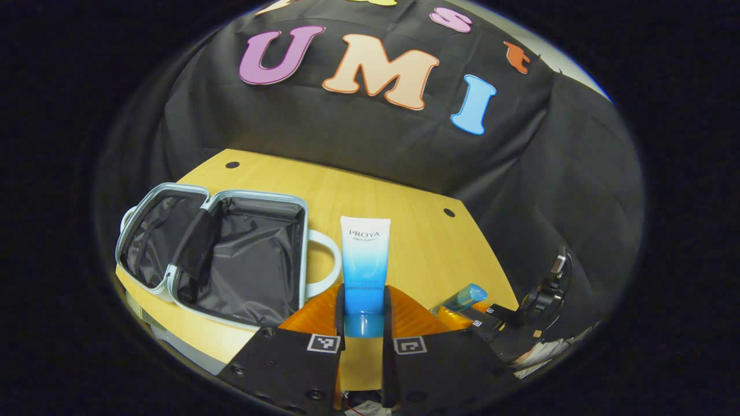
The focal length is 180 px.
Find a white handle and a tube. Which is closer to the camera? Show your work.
White handle: at (314, 288), depth ≈ 25.8 cm
Tube: at (366, 231), depth ≈ 13.1 cm
Depths: 13.1 < 25.8
Answer: tube
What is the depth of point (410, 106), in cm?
49.0
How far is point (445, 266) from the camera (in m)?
0.406
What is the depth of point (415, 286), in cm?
33.7
